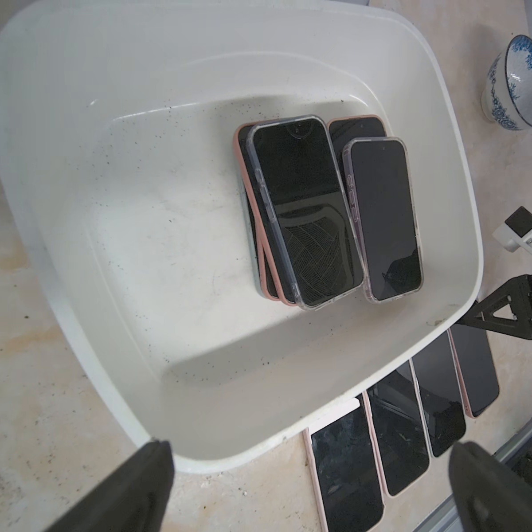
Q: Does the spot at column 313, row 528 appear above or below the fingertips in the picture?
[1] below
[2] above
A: [1] below
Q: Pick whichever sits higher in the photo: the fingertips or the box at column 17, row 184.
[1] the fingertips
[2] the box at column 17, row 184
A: [2] the box at column 17, row 184
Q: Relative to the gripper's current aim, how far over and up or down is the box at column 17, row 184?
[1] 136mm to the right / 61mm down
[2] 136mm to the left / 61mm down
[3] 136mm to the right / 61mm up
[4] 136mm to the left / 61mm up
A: [4] 136mm to the left / 61mm up
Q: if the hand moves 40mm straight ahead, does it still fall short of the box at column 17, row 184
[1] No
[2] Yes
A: [2] Yes
